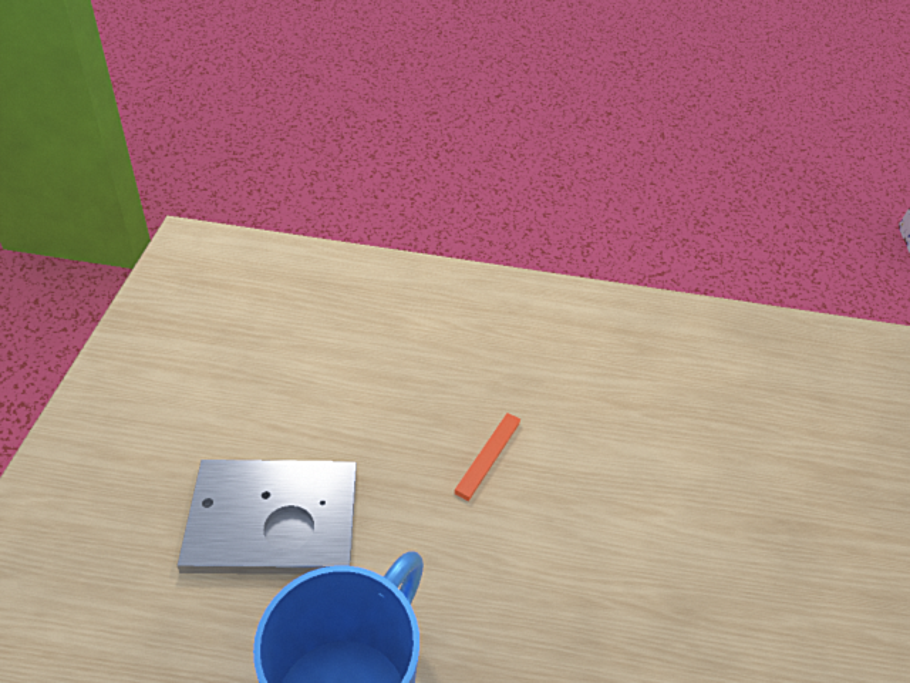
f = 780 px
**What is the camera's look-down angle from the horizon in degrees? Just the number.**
46

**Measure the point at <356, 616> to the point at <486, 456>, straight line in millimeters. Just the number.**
163

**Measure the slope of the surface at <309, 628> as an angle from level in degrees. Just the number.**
90

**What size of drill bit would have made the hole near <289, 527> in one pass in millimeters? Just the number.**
32

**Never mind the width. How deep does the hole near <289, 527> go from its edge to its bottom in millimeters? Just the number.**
8

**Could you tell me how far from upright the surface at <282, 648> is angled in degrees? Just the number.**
0

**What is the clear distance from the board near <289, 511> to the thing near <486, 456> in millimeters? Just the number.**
68

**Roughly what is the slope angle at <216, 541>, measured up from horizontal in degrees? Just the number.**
0

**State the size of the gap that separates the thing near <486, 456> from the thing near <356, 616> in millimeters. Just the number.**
88

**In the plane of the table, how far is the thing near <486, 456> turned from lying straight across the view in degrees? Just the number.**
61

